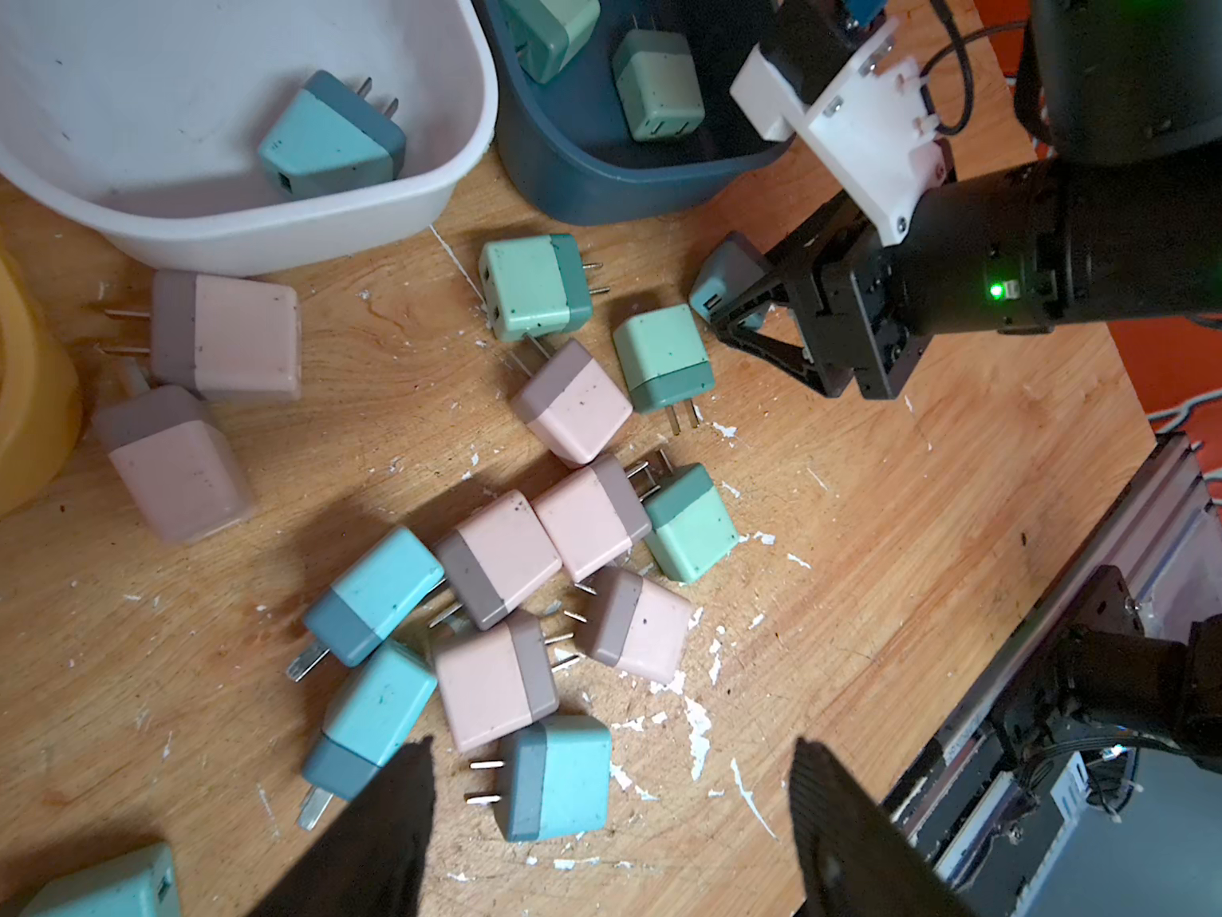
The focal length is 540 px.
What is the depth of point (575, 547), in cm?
24.4
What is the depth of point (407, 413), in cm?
24.6
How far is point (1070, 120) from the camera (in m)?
0.164
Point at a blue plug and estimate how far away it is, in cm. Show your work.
Location: (561, 788)
Edges: (498, 778), (609, 778)
Span in pixels = 609 - 498 = 111 px
Physical span ~ 4.8 cm
Distance from the camera = focal length * physical span / span in pixels = 540 * 4.8 / 111 = 23.4 cm
